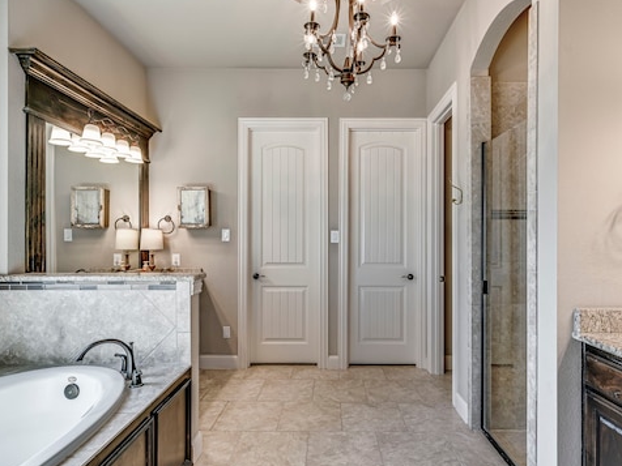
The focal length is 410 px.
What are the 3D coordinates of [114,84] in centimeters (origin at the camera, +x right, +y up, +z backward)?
(-159, 121, -340)

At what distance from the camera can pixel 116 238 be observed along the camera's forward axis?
3.40m

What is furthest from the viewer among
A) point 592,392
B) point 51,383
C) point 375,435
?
point 375,435

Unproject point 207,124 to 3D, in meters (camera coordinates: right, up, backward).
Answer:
(-0.98, 1.03, -3.93)

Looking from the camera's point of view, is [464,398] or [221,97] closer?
[464,398]

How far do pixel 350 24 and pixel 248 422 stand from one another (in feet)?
8.20

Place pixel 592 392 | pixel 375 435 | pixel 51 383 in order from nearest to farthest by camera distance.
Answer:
pixel 592 392, pixel 51 383, pixel 375 435

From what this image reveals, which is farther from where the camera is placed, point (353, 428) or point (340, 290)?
point (340, 290)

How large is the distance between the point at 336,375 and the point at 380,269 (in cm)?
105

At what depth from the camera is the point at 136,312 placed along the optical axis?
230cm

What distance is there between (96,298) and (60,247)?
66cm

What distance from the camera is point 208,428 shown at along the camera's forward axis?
8.88 feet

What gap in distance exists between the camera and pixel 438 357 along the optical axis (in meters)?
3.64

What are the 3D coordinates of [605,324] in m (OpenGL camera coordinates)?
(1.18, -0.37, -1.57)

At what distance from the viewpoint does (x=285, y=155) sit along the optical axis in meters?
3.92

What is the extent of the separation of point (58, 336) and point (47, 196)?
0.88 m

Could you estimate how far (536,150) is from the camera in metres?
1.78

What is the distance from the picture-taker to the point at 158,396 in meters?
1.87

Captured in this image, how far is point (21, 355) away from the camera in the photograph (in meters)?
2.31

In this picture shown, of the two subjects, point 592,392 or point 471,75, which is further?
point 471,75

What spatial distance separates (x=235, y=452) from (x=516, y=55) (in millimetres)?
3087

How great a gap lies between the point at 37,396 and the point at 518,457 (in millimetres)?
2499

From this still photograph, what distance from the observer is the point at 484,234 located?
102 inches
